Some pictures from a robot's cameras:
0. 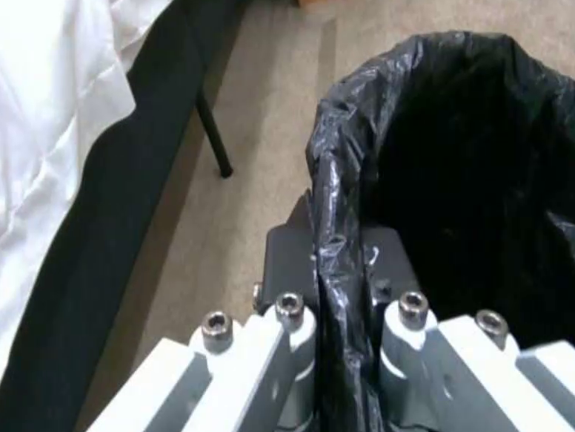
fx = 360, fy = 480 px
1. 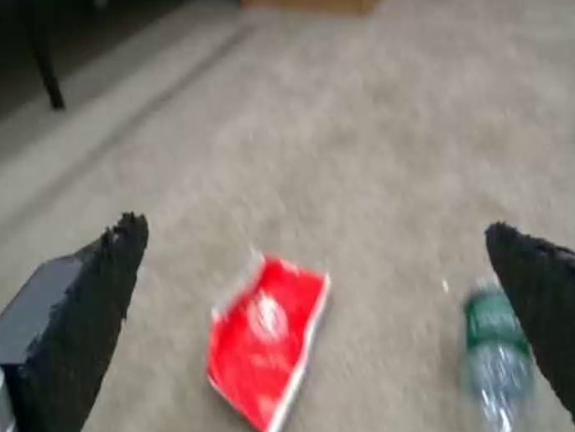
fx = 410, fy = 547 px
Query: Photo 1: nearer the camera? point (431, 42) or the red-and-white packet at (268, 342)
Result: the red-and-white packet at (268, 342)
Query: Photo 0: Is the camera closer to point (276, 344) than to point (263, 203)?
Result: yes
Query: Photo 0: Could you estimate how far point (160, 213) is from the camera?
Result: around 81.1 centimetres
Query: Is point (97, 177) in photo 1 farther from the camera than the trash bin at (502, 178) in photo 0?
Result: yes
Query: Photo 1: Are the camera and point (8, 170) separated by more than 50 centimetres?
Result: yes
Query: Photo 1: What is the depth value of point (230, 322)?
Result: around 38.8 centimetres
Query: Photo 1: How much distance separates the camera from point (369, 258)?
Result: around 50.8 centimetres
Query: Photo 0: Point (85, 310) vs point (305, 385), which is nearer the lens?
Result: point (305, 385)
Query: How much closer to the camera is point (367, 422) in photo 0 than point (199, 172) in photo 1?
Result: 58.2 centimetres
